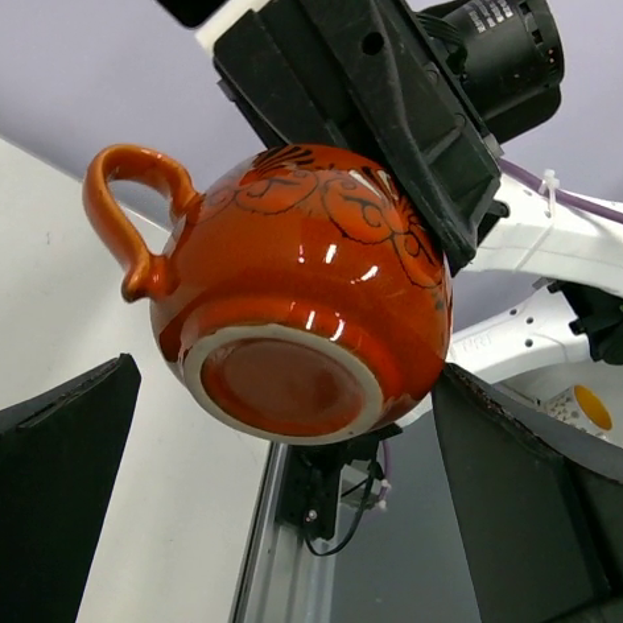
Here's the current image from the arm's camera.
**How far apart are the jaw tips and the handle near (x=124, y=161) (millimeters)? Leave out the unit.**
75

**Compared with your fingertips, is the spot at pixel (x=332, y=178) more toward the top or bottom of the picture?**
top

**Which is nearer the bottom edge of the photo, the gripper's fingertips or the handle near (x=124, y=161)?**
the gripper's fingertips

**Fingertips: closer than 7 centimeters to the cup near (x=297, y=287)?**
yes

